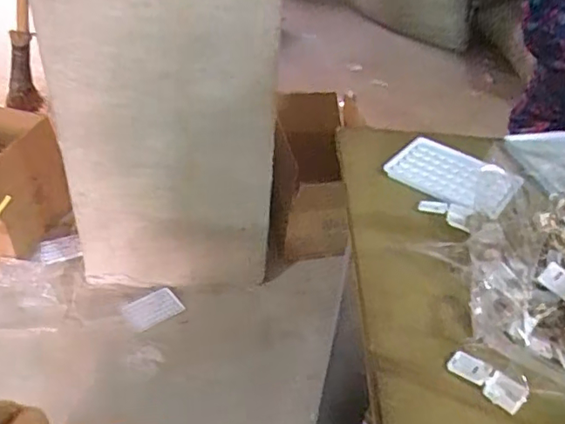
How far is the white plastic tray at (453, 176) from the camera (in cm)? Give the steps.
Edges: (396, 153), (509, 200)
True span ≈ 13.5 cm
Span in pixels = √((509 - 396)² + (200 - 153)²) = 122 px
Focal length ≈ 550 px
Depth = focal length · true span / span in pixels = 550 · 13.5 / 122 = 60.9 cm
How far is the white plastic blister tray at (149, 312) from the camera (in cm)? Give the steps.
Edges: (126, 321), (177, 296)
True span ≈ 13.7 cm
Span in pixels = √((177 - 126)² + (321 - 296)²) = 57 px
Depth = focal length · true span / span in pixels = 550 · 13.7 / 57 = 132.2 cm
